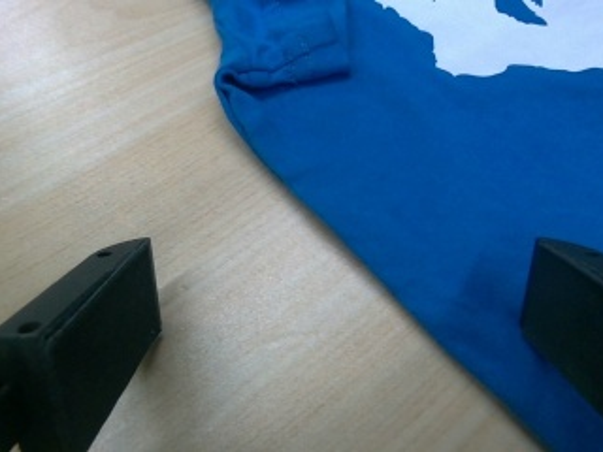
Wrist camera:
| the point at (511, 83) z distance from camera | 0.132 metres |
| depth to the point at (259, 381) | 0.094 metres |
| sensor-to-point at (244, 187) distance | 0.117 metres |
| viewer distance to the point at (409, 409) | 0.091 metres |
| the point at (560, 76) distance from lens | 0.134 metres |
